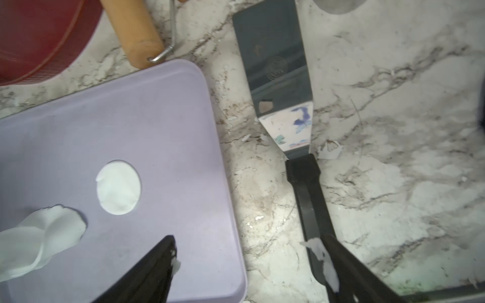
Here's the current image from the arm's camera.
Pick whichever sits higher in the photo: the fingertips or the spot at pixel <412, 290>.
The fingertips are higher in the photo.

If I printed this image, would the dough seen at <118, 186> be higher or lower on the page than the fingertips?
The dough seen at <118, 186> is higher in the image.

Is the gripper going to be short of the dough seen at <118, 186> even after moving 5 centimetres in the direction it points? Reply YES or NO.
YES.

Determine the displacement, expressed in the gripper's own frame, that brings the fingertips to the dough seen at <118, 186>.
It's 16.1 centimetres to the left, 4.7 centimetres down and 11.0 centimetres forward in the gripper's frame.

